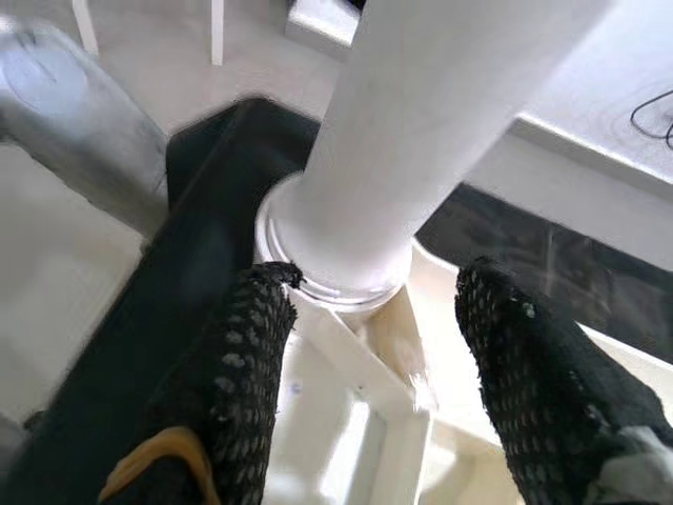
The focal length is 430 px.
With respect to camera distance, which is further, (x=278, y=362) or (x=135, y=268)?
(x=135, y=268)

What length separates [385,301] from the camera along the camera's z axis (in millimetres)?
174

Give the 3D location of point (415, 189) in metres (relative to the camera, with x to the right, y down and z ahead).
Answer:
(0.023, -0.016, 0.121)

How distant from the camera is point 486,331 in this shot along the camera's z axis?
8.4 cm

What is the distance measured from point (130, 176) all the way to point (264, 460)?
30.0 centimetres

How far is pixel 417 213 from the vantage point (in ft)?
0.441

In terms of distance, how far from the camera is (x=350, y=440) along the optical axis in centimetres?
17.6

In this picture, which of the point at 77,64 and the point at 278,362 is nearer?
the point at 278,362

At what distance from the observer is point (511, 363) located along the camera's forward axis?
73mm

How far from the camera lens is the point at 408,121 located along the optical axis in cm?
10.4

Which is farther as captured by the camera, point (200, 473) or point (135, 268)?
point (135, 268)

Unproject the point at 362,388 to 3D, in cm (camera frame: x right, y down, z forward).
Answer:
(1.2, 6.1, 18.1)

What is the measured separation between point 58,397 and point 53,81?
0.230 m

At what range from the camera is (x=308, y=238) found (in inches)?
6.06

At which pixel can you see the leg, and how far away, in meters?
[421, 136], 0.105 meters

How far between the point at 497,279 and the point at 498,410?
2.5 centimetres

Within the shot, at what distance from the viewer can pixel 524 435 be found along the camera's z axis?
0.220ft

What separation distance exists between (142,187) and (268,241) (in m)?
0.213
